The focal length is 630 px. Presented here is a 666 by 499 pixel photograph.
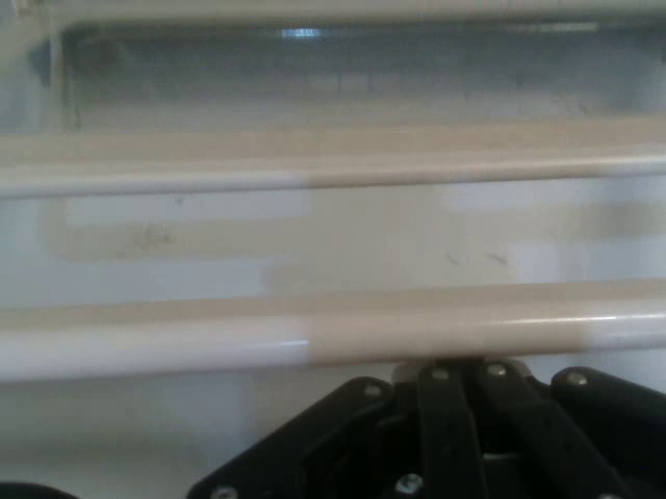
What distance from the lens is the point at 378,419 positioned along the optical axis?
4.95 inches

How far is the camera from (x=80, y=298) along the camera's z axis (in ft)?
1.13
